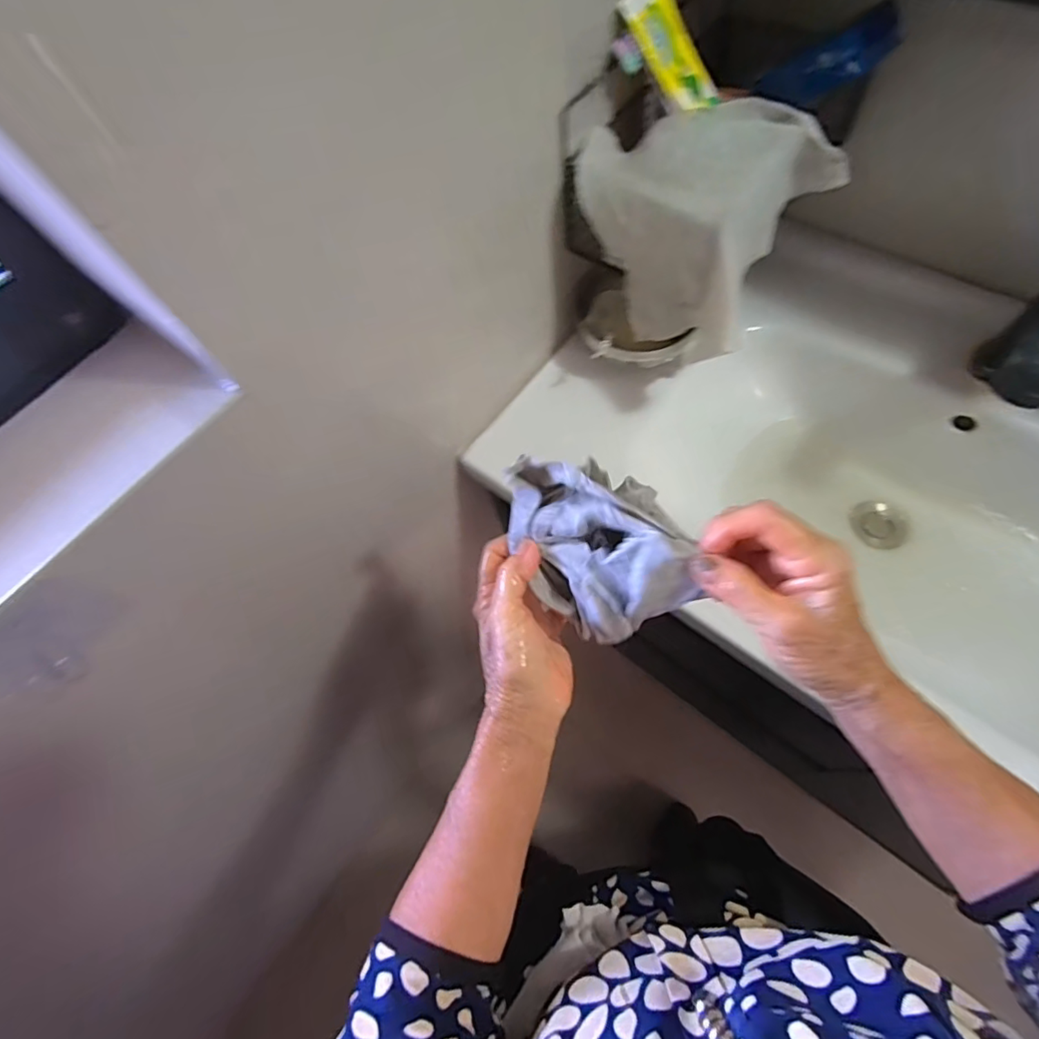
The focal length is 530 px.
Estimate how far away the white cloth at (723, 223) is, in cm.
48.9
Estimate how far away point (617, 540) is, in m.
0.317
